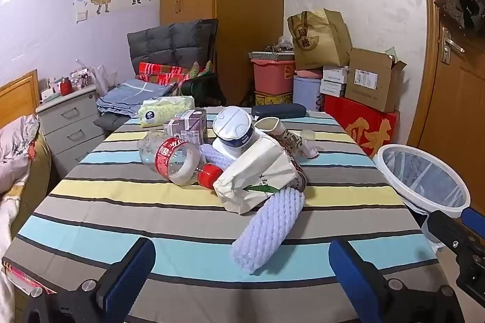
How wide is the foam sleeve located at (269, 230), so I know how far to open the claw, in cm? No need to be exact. approximately 4 cm
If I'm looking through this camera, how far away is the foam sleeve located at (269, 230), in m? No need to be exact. approximately 0.19 m
